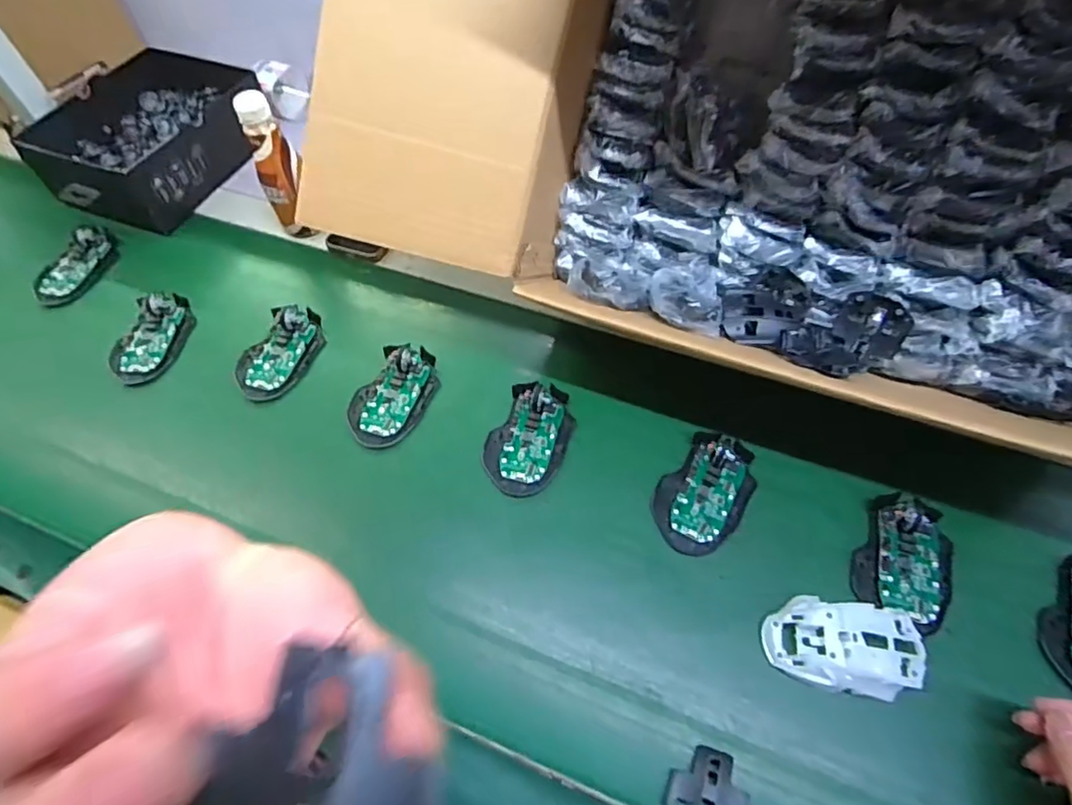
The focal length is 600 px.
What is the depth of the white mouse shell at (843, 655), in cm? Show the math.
Opposite edges: (759, 629), (926, 664)
True size ≈ 13.2 cm
Size in pixels = sqrt((926 - 759)^2 + (664 - 629)^2) = 171 px
Depth = focal length * true size / size in pixels = 600 * 13.2 / 171 = 46.3 cm
